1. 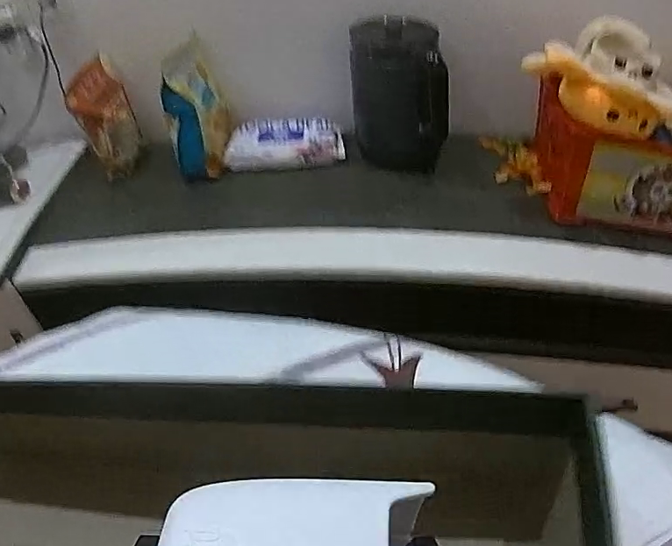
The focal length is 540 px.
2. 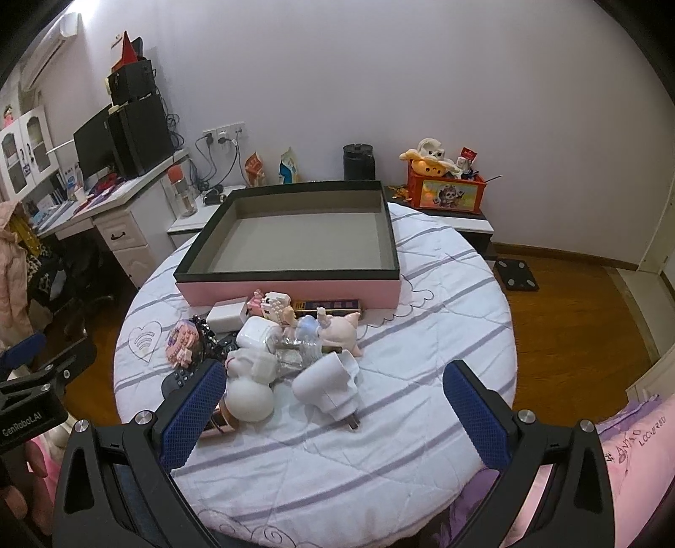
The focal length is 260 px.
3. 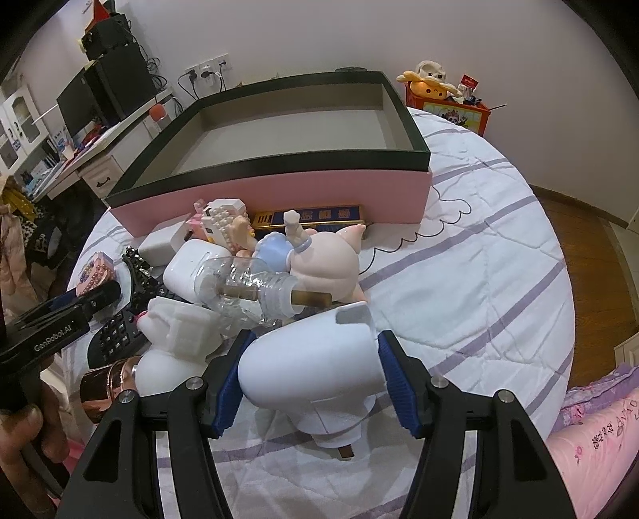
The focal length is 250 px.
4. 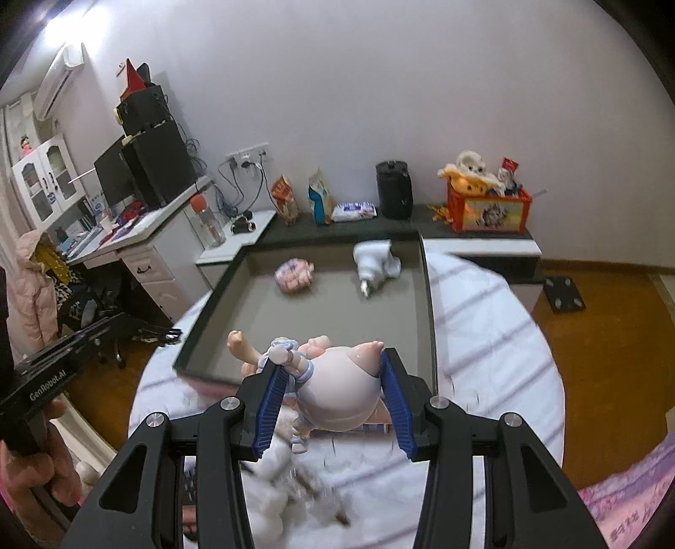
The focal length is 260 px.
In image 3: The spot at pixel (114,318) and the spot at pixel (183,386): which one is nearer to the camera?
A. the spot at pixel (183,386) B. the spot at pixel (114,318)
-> A. the spot at pixel (183,386)
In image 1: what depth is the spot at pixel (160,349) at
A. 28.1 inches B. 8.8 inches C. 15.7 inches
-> B. 8.8 inches
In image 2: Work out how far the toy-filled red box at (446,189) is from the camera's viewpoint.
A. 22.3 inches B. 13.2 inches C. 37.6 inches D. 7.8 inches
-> C. 37.6 inches
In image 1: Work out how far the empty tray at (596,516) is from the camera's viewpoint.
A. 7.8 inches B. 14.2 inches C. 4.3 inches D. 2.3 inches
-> C. 4.3 inches
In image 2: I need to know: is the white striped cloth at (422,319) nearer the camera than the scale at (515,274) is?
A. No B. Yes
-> B. Yes
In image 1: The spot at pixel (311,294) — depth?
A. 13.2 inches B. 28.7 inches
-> B. 28.7 inches
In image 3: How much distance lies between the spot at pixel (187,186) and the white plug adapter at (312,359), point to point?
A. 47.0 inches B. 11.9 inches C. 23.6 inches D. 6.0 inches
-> D. 6.0 inches
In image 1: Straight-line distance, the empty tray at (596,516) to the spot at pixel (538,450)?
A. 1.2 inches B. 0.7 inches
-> A. 1.2 inches
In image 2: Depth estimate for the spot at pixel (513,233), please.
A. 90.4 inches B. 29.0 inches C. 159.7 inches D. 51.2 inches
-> D. 51.2 inches
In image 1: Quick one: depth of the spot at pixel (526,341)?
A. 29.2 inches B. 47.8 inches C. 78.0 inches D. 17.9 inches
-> A. 29.2 inches
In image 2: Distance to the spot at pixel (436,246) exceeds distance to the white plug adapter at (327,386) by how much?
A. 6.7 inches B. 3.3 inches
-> A. 6.7 inches
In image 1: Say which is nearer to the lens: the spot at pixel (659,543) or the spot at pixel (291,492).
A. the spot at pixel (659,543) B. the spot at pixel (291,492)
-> B. the spot at pixel (291,492)
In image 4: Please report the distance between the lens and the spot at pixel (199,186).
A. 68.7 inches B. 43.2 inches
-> B. 43.2 inches
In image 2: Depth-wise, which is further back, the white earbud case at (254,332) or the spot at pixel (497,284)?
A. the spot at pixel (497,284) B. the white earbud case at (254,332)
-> A. the spot at pixel (497,284)
